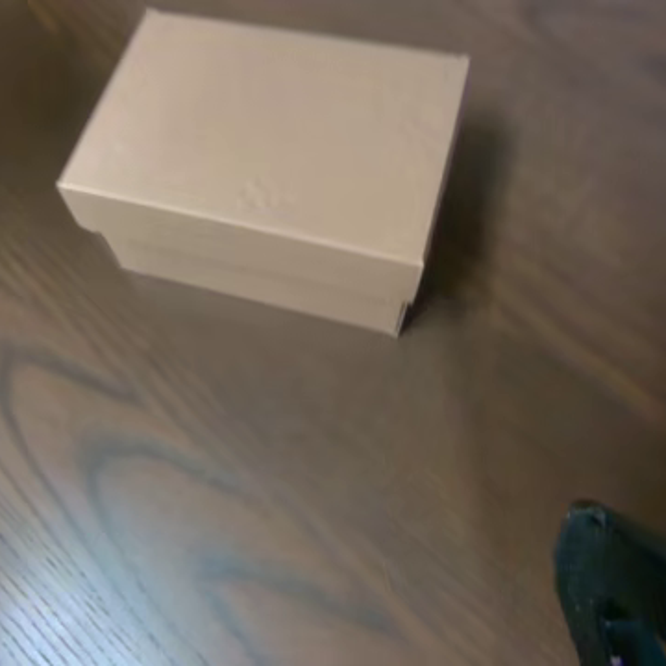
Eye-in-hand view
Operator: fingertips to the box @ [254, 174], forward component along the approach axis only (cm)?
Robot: 24.0
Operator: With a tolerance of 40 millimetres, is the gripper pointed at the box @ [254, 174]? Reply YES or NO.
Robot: YES
